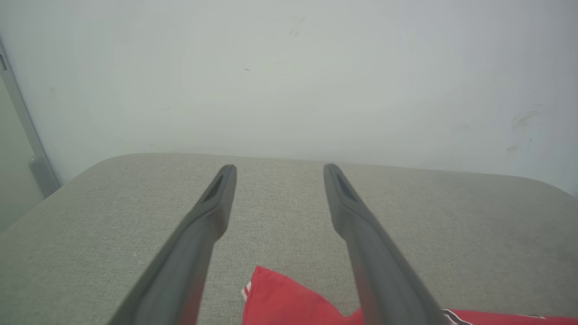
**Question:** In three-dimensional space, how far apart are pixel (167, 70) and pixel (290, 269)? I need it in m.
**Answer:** 0.541 m

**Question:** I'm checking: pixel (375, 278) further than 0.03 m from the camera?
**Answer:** yes

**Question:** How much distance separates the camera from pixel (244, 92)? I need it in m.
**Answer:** 0.574 m

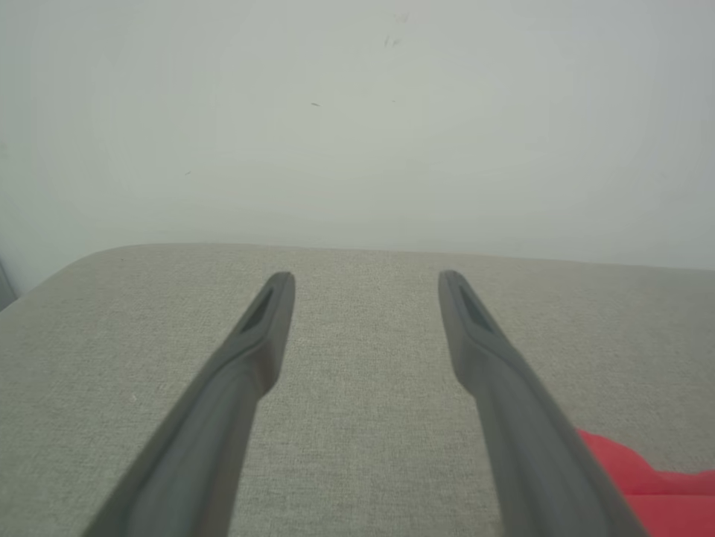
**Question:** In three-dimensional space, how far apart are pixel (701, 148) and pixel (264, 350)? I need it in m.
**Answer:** 0.788 m

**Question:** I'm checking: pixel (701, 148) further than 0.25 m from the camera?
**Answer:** yes

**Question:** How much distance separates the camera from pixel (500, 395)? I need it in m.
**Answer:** 0.068 m

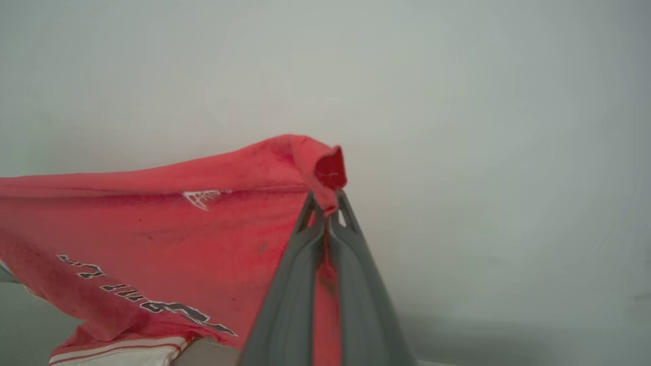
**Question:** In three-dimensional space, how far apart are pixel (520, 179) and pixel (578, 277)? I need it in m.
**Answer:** 0.189 m

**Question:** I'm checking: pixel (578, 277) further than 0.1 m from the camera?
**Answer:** yes

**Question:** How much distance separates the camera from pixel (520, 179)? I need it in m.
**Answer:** 0.234 m

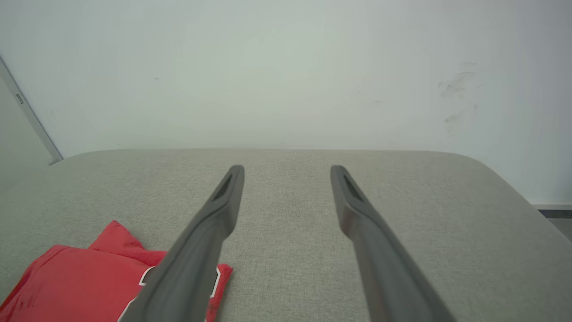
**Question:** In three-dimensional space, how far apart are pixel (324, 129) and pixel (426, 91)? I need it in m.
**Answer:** 0.286 m

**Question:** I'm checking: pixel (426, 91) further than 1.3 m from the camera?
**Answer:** no

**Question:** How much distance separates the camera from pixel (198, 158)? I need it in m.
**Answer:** 0.513 m

